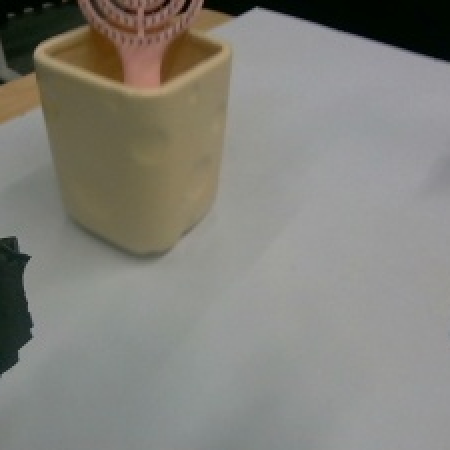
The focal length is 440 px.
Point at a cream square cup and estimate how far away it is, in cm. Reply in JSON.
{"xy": [137, 141], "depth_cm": 20.4}
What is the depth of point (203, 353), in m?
0.228
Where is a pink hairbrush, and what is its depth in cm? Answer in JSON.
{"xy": [139, 31], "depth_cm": 23.1}
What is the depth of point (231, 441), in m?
0.197
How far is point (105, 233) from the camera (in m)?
0.265
